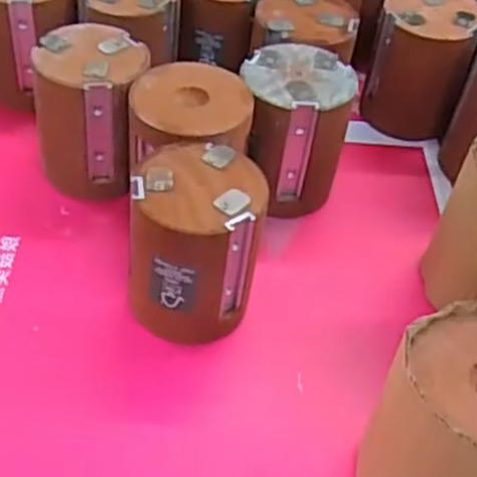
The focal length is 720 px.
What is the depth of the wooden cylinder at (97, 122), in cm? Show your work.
Endpoints: (90, 22), (90, 200)
Real span ≈ 12.9 cm
Apparent span = 200 − 22 = 178 px
Distance from the camera = focal length × real span / apparent span = 720 × 12.9 / 178 = 52.2 cm
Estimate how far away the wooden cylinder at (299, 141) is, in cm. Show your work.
Endpoints: (297, 43), (297, 217)
Real span ≈ 12.6 cm
Apparent span = 217 − 43 = 174 px
Distance from the camera = focal length × real span / apparent span = 720 × 12.6 / 174 = 52.1 cm
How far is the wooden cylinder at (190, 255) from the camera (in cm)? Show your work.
Endpoints: (197, 143), (197, 344)
Real span ≈ 12.3 cm
Apparent span = 344 − 143 = 201 px
Distance from the camera = focal length × real span / apparent span = 720 × 12.3 / 201 = 44.1 cm
